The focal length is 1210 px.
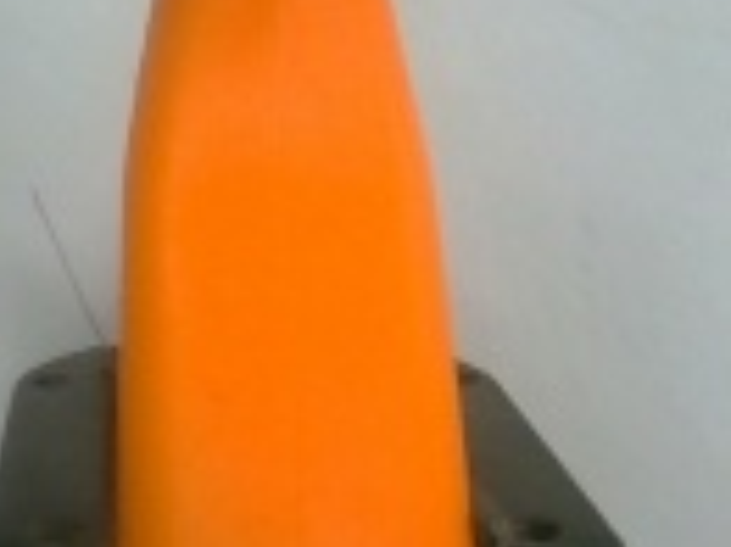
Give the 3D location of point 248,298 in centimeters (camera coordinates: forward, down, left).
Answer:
(8.4, 0.2, 0.8)

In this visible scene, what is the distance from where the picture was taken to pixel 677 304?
16.7cm

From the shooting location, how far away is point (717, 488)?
0.512 feet

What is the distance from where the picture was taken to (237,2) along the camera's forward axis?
0.311ft

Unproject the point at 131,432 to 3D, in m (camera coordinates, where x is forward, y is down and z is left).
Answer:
(0.081, 0.011, 0.016)

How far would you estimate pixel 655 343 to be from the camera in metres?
0.164

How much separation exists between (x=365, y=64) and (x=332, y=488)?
0.034 m

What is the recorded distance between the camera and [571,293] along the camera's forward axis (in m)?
0.166

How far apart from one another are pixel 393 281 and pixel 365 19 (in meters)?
0.022

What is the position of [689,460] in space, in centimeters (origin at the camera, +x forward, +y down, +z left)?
(15.7, 2.3, -3.9)

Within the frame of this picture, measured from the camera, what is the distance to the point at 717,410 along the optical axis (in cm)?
16.1

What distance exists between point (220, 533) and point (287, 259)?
0.067 feet

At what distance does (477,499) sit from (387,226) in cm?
2.0

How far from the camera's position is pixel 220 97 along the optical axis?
0.300 ft

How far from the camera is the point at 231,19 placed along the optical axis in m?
0.094

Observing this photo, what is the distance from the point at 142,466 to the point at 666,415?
0.314 ft

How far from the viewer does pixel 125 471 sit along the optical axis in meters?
0.080

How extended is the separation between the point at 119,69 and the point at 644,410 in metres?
0.084
